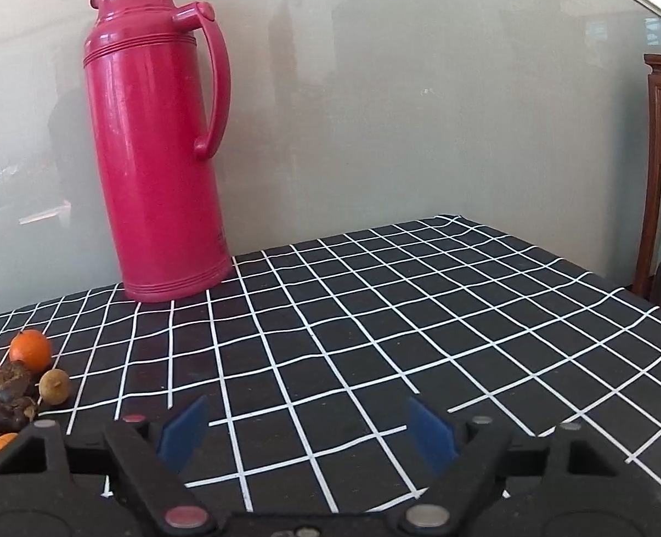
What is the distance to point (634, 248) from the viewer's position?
860 mm

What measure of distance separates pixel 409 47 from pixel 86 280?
56.4cm

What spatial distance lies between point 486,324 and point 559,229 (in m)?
0.560

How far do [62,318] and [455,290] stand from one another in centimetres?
42.2

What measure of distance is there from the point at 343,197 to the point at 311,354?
32.3 cm

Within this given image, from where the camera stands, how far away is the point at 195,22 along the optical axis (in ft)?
1.102

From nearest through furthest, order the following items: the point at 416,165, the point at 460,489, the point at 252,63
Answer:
the point at 460,489
the point at 252,63
the point at 416,165

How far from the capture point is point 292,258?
490 millimetres

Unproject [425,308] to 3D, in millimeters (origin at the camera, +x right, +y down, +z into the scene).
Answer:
(82, 34, 346)

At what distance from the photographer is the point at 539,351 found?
26.4cm

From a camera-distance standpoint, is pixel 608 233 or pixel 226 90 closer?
pixel 226 90

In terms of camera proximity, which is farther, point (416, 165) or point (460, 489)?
point (416, 165)

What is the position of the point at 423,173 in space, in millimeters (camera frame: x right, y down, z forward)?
(141, -145, 600)

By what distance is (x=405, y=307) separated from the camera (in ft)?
1.149

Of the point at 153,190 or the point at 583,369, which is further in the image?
the point at 153,190

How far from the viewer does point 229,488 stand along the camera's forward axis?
0.591 ft

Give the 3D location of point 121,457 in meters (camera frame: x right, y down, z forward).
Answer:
(-0.041, 0.037, 0.066)

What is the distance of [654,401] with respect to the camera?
190mm

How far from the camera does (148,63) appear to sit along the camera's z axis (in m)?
0.338

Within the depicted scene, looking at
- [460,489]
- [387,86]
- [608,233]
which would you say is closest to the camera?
[460,489]

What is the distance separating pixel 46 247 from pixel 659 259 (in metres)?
1.152

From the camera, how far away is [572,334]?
278 mm

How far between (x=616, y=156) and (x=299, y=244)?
76.4 centimetres
